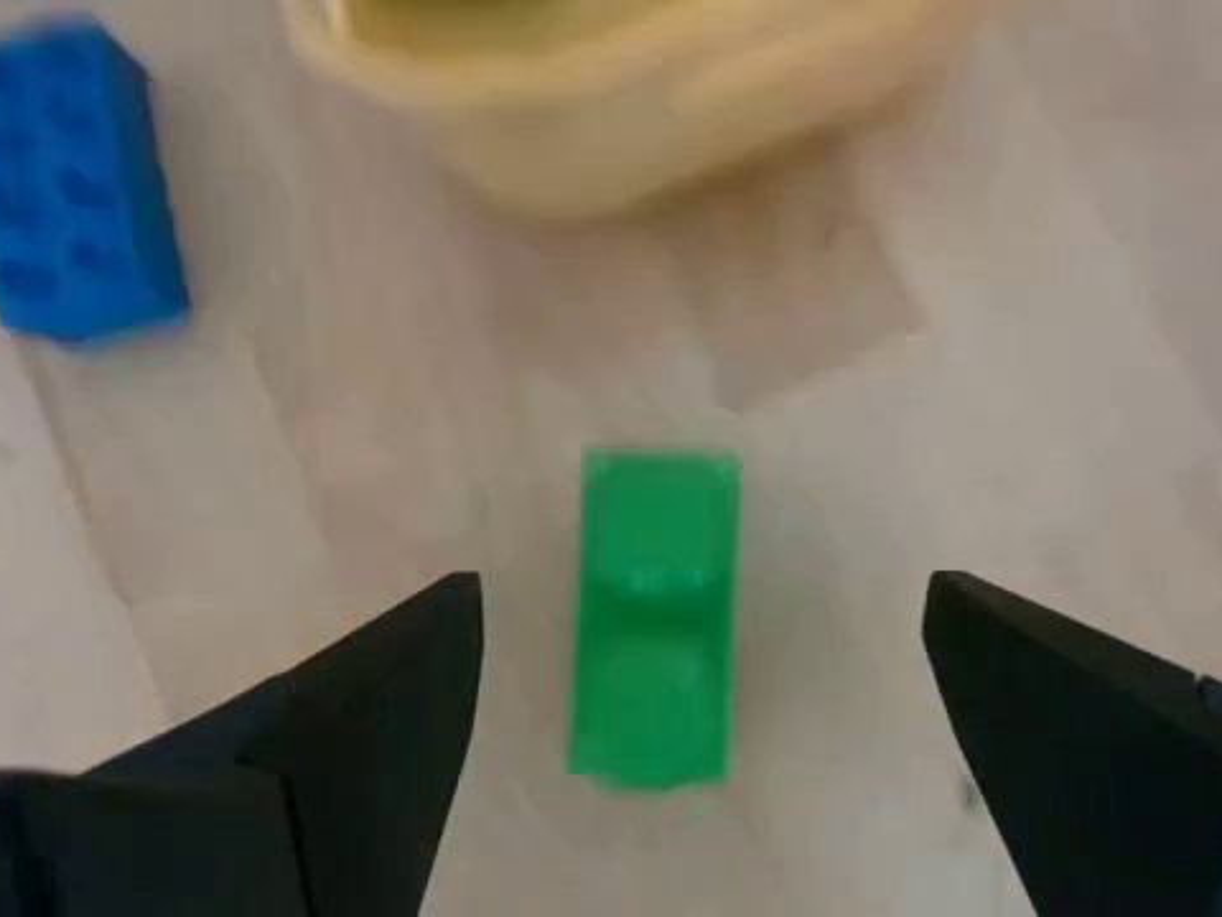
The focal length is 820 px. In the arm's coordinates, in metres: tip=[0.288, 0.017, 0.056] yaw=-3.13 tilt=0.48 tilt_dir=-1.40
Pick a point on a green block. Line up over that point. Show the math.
Green block: at (660, 612)
Where the gripper would land: (701, 590)
Gap right in the picture ≈ -0.007 m
Gap up in the picture ≈ -0.005 m
Picture right, in the arm's axes = (cos(yaw), sin(yaw)) = (cos(-3.13), sin(-3.13)) = (-1.000, -0.012)
Picture up, in the arm's axes = (-sin(yaw), cos(yaw)) = (0.012, -1.000)
Move = gap right * picture right + gap up * picture up = -0.007 * (-1.000, -0.012) + (-0.005) * (0.012, -1.000) = (0.007, 0.005) m
Goal = tip + move = (0.288, 0.017) + (0.007, 0.005) = (0.295, 0.022) m
Distance to move = sqrt(0.007^2 + 0.005^2) = 0.009 m
Already lined up (within 0.02 m)? 0.009 < 0.02, so yes
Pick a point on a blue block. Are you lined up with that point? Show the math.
Blue block: at (67, 177)
Where the gripper would land: (701, 590)
Gap right in the picture ≈ -0.127 m
Gap up in the picture ≈ 0.081 m
Picture right, in the arm's axes = (cos(yaw), sin(yaw)) = (cos(-3.13), sin(-3.13)) = (-1.000, -0.012)
Picture up, in the arm's axes = (-sin(yaw), cos(yaw)) = (0.012, -1.000)
Move = gap right * picture right + gap up * picture up = -0.127 * (-1.000, -0.012) + 0.081 * (0.012, -1.000) = (0.128, -0.079) m
Goal = tip + move = (0.288, 0.017) + (0.128, -0.079) = (0.416, -0.062) m
Distance to move = sqrt(0.128^2 + (-0.079)^2) = 0.150 m
Lined up (within 0.02 m)? 0.150 >= 0.02, so no
